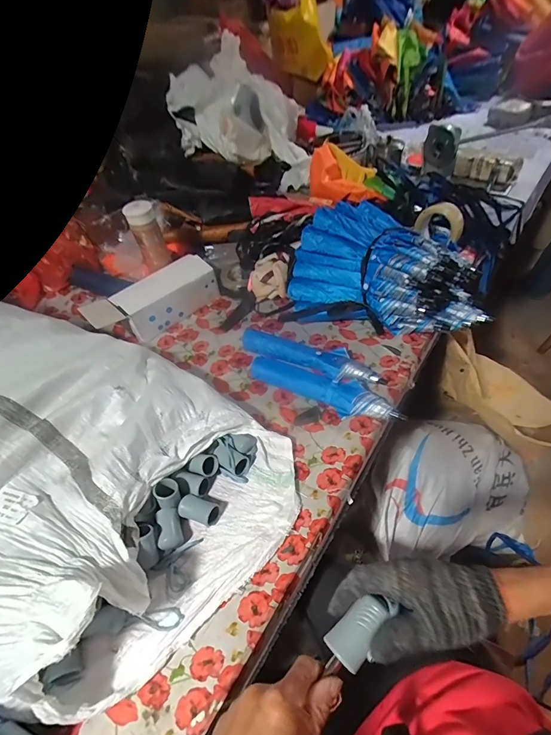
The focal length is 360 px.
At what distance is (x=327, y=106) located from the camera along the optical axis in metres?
1.387

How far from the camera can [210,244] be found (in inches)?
41.43

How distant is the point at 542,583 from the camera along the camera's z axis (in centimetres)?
26.5

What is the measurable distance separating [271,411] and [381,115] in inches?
46.29

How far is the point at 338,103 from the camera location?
1354 mm

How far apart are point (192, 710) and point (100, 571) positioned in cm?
21.0

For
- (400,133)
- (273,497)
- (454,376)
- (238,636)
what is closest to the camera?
(238,636)

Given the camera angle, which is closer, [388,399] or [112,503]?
[112,503]

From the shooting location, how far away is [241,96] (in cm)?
98.5

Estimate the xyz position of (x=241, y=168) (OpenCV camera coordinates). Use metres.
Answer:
(-0.081, -0.505, 1.046)

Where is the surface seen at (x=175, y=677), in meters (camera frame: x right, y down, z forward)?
(-0.131, 0.410, 0.420)

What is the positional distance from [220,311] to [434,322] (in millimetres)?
502

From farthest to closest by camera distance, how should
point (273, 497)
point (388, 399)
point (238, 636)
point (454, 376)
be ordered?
point (454, 376) > point (388, 399) > point (273, 497) > point (238, 636)

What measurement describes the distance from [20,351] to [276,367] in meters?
0.441

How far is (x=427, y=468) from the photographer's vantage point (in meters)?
0.908

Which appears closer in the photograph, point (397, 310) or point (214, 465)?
point (214, 465)

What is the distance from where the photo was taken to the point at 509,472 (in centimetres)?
100.2

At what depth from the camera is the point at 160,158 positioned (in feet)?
3.434

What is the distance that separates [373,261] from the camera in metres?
0.743

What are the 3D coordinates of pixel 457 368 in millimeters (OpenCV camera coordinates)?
(507, 13, 953)

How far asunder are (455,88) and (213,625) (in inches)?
66.65

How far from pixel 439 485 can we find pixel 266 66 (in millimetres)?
1415
